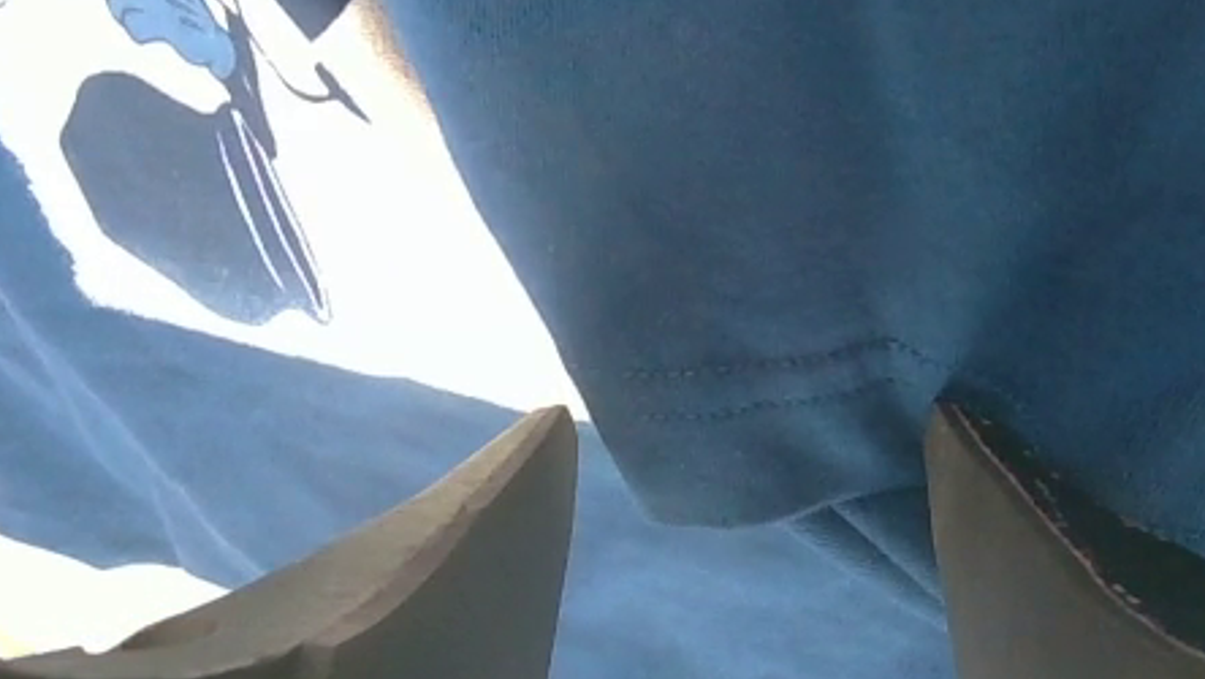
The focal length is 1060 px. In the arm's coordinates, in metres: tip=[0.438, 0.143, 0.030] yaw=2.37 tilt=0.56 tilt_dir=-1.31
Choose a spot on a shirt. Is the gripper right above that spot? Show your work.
Shirt: at (780, 395)
Where the gripper would land: (757, 435)
Gap right in the image ≈ 0.002 m
Gap up in the image ≈ 0.006 m
Image right, in the arm's axes = (cos(yaw), sin(yaw)) = (cos(2.37), sin(2.37)) = (-0.717, 0.697)
Image up, in the arm's axes = (-sin(yaw), cos(yaw)) = (-0.697, -0.717)
Move = gap right × image right + gap up × image up = 0.002 × (-0.717, 0.697) + 0.006 × (-0.697, -0.717) = (-0.006, -0.003) m
Target = tip + move = (0.438, 0.143) + (-0.006, -0.003) = (0.432, 0.140) m
Length of the move = √((-0.006)² + (-0.003)²) = 0.007 m
Lined up (within 0.02 m)? 0.007 < 0.02, so yes
